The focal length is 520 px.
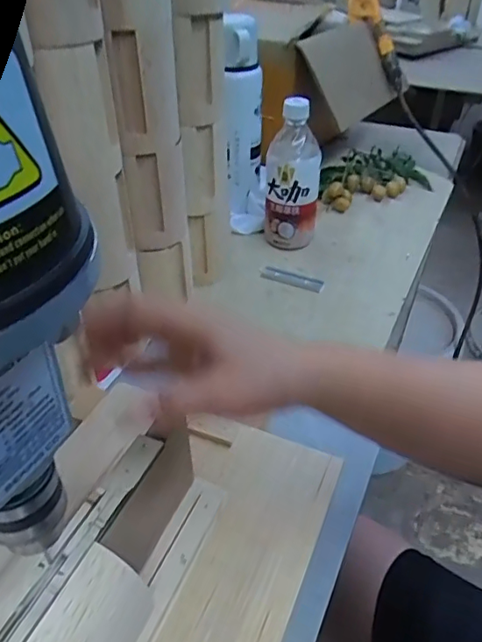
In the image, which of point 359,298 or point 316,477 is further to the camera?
point 359,298

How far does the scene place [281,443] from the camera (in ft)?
1.357

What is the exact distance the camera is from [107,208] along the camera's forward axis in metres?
0.446

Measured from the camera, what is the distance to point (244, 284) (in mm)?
636

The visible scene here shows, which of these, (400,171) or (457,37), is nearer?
(400,171)

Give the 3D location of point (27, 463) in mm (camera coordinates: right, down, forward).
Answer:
(-76, 51, 187)

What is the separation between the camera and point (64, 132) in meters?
0.389

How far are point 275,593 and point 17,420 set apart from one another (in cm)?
23.8

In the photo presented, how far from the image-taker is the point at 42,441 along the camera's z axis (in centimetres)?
19.1

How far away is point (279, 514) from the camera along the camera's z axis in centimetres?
37.8

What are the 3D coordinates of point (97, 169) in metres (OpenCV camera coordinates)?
(-0.115, -0.122, 0.421)

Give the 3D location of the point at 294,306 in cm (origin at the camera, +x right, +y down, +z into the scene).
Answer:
(6.3, -1.8, 62.0)

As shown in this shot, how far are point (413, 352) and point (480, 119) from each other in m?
1.893

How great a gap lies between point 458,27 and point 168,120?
1.564 meters

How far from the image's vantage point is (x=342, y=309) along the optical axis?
2.020 feet

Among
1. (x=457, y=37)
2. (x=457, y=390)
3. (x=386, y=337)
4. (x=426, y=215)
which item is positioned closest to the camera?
(x=457, y=390)

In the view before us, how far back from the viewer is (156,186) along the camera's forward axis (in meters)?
0.489

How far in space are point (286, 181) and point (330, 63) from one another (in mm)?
384

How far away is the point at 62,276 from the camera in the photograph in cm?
13.6

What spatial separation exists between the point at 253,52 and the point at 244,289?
28.8 cm

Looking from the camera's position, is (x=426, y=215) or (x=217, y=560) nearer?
(x=217, y=560)

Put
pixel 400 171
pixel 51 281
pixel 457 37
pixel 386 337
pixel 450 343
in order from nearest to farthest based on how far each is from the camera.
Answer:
pixel 51 281
pixel 386 337
pixel 400 171
pixel 450 343
pixel 457 37

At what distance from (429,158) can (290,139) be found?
0.361m
